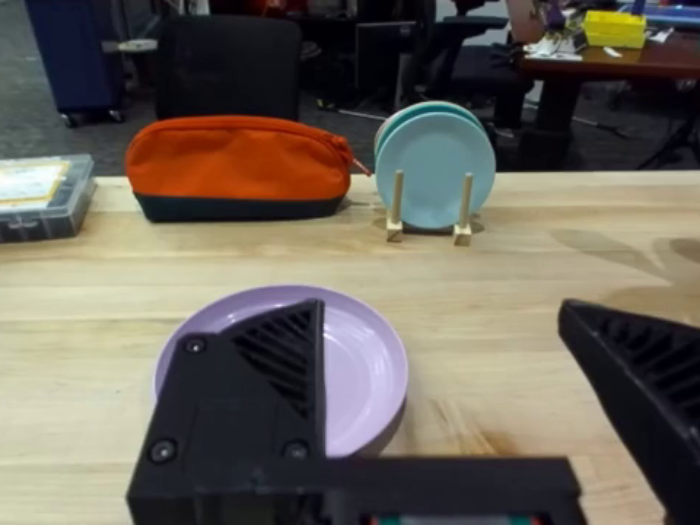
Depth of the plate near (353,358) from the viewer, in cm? The camera is 40.9 cm from the plate near (353,358).
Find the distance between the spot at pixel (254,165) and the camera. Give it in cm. Estimated at 55.3 cm.
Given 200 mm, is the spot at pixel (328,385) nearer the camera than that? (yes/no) No
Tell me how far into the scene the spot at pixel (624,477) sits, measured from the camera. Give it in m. It's 0.336 m away.
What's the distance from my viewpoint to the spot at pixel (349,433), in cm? Roughly 35.6 cm from the viewpoint.
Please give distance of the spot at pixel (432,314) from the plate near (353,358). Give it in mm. Estimated: 89 mm.
